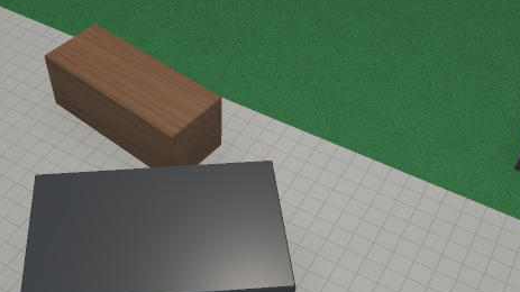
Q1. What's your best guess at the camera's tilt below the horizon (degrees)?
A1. 47

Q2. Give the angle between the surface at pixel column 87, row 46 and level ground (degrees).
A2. 0

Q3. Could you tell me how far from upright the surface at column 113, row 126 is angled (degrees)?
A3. 0

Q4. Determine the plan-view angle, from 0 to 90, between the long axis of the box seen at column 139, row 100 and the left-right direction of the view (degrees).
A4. 38

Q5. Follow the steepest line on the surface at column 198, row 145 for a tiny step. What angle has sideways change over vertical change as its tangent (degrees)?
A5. 0

